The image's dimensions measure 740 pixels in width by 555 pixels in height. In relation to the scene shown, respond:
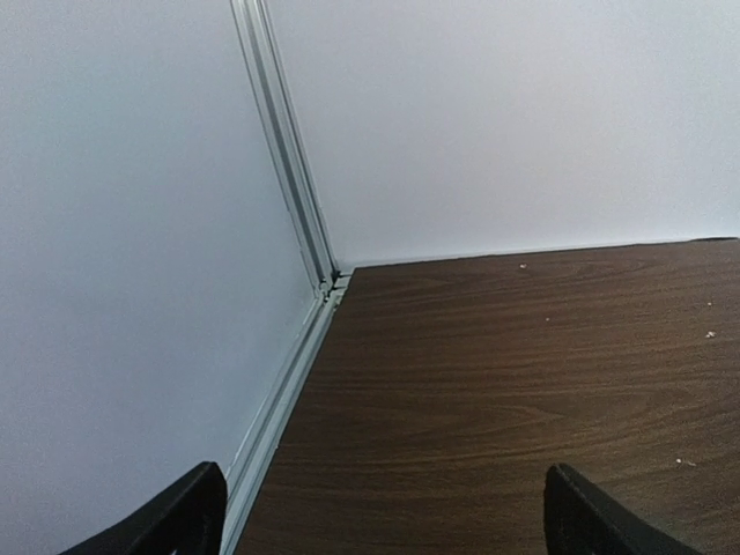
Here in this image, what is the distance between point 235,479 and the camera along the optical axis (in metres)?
0.25

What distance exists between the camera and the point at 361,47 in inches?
14.91

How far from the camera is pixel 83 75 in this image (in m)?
0.17

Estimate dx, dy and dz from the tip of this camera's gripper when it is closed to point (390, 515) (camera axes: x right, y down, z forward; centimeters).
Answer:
(0.5, 8.2, 11.2)

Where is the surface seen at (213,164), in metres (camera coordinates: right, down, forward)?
(-0.150, -0.111, 0.316)

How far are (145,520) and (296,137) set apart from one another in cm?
44.9

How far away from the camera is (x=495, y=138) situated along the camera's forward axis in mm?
402

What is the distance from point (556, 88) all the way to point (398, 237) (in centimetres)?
26.5

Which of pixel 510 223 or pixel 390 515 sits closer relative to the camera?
pixel 390 515

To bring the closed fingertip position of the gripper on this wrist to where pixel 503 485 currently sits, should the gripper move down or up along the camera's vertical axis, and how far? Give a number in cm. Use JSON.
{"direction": "down", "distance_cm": 6.5}

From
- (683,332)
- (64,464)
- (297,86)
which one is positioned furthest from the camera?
(297,86)

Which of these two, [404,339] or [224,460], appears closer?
[224,460]

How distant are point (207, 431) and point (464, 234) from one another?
1.177 ft

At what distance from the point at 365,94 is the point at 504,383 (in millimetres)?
338

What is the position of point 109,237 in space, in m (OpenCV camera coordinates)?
(-0.168, -0.032, 0.200)

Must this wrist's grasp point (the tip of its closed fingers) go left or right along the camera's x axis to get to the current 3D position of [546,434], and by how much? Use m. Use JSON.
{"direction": "right", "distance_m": 0.109}

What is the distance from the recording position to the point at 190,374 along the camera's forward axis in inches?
10.26

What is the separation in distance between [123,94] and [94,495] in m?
0.26

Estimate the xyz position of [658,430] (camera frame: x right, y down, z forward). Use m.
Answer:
(0.185, 0.094, 0.201)

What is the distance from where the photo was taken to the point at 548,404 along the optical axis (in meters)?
0.25

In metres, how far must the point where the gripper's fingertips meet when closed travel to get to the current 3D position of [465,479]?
0.15

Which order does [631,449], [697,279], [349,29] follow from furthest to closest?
[349,29] > [697,279] > [631,449]

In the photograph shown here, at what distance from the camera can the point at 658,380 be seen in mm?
234

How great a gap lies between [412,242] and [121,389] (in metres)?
0.37

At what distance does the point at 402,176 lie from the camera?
44.7 centimetres

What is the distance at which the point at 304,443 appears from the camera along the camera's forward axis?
0.872 ft

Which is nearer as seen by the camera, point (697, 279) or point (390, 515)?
point (390, 515)
